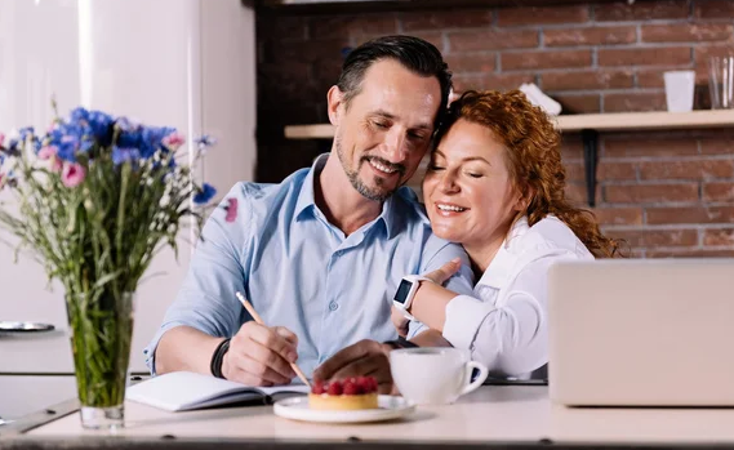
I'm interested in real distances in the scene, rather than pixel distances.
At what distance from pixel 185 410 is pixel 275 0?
2.30 metres

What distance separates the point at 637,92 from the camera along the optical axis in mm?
3654

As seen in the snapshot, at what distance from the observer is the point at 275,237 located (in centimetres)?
232

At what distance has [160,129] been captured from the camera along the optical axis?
1319 millimetres

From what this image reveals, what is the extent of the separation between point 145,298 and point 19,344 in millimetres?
397

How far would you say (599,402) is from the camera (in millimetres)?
1391

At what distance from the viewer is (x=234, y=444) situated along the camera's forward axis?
119 centimetres

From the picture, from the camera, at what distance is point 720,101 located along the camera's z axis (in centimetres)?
347

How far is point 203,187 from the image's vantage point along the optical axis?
134 centimetres

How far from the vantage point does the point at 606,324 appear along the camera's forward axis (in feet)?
4.48

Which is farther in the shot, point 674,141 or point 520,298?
point 674,141

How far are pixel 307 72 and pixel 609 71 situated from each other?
106cm

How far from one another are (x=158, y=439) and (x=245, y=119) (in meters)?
2.36

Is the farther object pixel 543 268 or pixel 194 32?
pixel 194 32

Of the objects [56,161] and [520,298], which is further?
[520,298]

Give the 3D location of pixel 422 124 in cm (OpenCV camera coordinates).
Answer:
(12, -21, 227)

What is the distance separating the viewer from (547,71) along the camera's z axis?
12.1 feet

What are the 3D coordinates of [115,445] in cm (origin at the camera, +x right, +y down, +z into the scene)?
(-29, 25, 121)

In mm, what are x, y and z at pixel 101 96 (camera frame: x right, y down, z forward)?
(-747, -363, 2990)

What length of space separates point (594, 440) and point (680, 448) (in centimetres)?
9

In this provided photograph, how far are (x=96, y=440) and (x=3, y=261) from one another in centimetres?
196

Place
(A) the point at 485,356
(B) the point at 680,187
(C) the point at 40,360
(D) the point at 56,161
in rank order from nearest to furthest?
(D) the point at 56,161
(A) the point at 485,356
(C) the point at 40,360
(B) the point at 680,187

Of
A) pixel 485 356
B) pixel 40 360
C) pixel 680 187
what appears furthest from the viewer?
pixel 680 187
